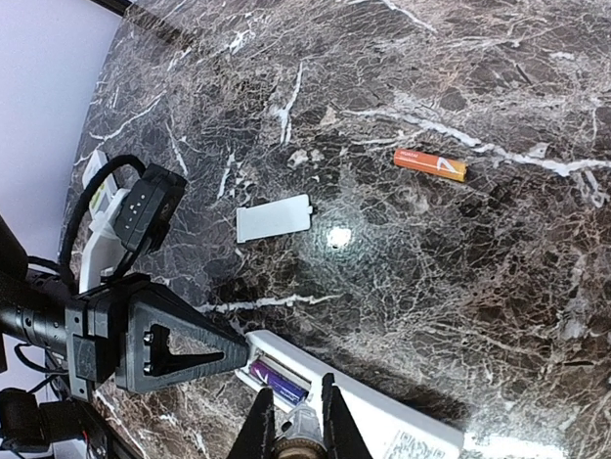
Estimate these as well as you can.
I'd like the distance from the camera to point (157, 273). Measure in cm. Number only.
29.9

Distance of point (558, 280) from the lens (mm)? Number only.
137

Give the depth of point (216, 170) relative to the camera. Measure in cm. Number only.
27.4

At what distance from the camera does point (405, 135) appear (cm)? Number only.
19.2

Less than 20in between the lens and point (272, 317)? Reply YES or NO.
YES.

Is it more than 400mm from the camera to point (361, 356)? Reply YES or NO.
NO.

